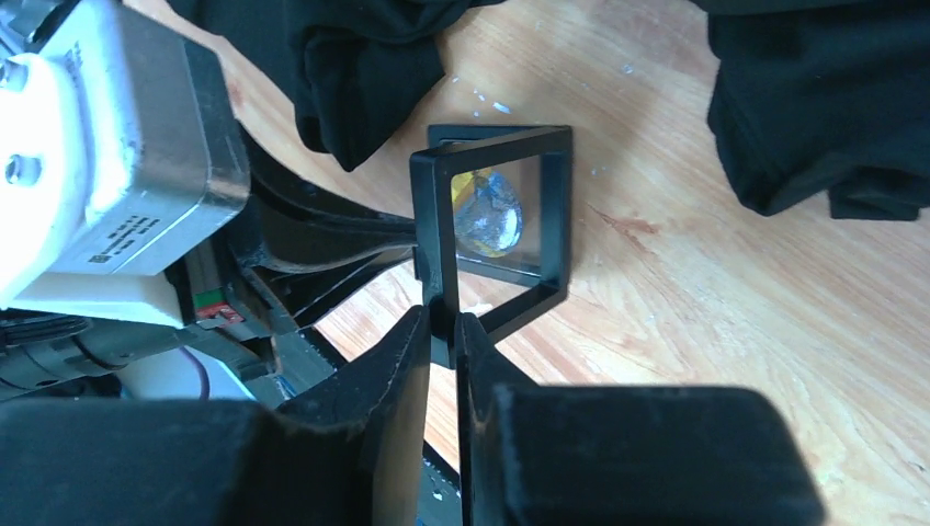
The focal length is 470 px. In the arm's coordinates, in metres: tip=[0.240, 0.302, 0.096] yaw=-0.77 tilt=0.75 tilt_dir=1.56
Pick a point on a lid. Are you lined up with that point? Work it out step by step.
Lid: at (434, 236)
Going straight down, the gripper lands at: (532, 255)
Offset right in the picture ≈ -0.002 m
Offset up in the picture ≈ 0.026 m
Picture right, in the arm's axes = (cos(yaw), sin(yaw)) = (cos(-0.77), sin(-0.77)) = (0.718, -0.696)
Picture up, in the arm's axes = (-sin(yaw), cos(yaw)) = (0.696, 0.718)
Move = offset right × picture right + offset up × picture up = -0.002 × (0.718, -0.696) + 0.026 × (0.696, 0.718) = (0.017, 0.020) m
Target = tip + move = (0.240, 0.302) + (0.017, 0.020) = (0.257, 0.322) m
Distance to move = √(0.017² + 0.020²) = 0.026 m
Lined up (within 0.02 m)? 0.026 ≥ 0.02, so no
